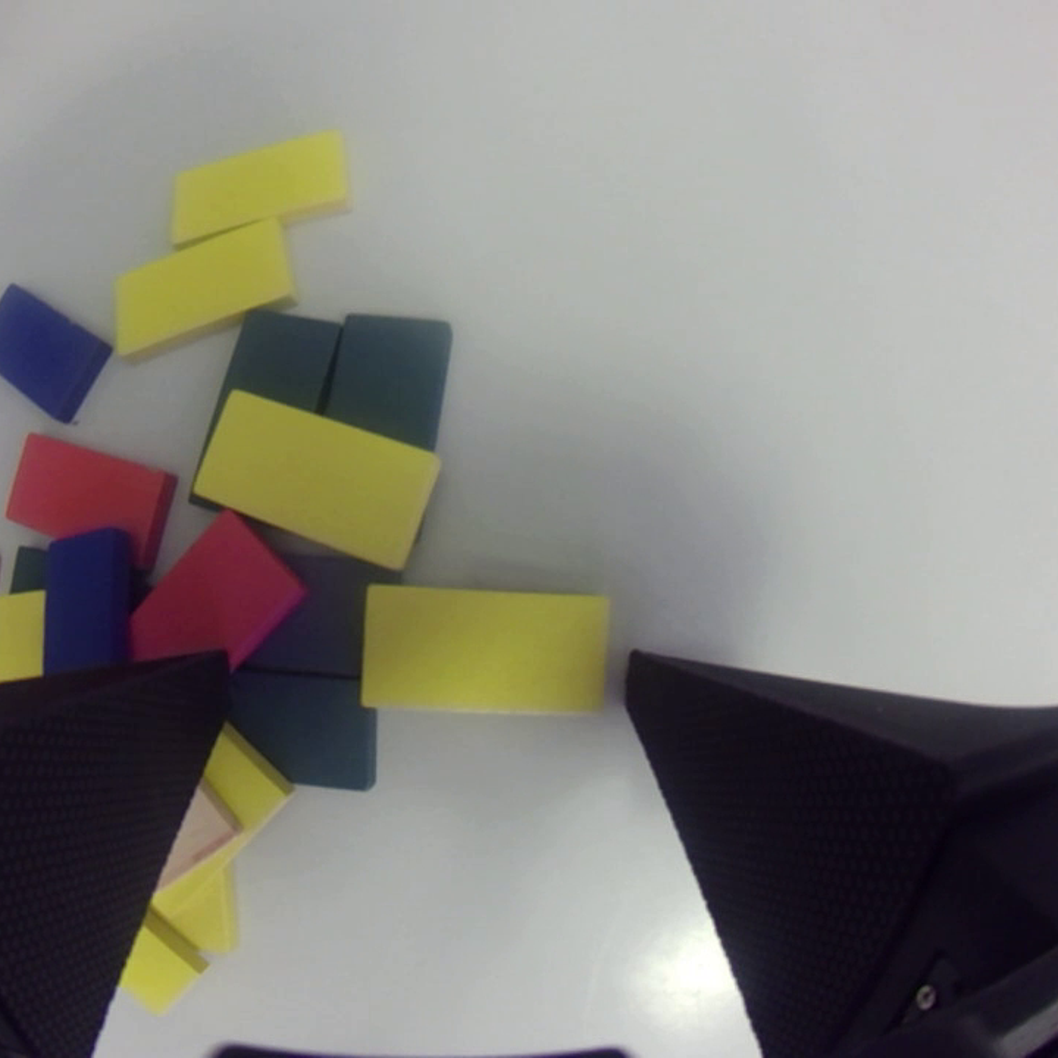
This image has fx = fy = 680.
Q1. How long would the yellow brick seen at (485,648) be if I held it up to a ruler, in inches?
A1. 1.6 in

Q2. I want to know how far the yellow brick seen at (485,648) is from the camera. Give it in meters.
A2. 0.112 m

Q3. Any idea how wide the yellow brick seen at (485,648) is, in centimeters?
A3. 2.1 cm

